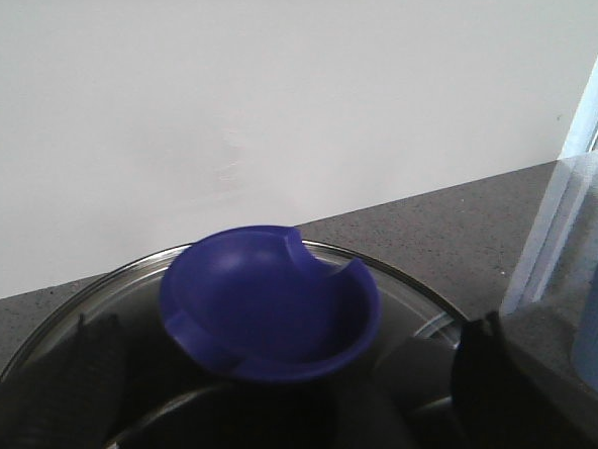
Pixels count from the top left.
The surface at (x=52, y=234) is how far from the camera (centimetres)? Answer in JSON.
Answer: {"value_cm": 38.9}
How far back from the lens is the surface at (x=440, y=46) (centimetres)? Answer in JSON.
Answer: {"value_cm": 47.8}
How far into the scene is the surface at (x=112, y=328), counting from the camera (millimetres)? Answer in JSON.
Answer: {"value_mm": 96}
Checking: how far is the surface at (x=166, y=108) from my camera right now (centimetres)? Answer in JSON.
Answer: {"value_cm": 37.8}
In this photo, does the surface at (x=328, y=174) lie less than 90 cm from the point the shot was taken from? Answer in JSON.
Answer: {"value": true}
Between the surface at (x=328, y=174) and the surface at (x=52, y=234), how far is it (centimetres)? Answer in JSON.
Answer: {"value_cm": 25.5}
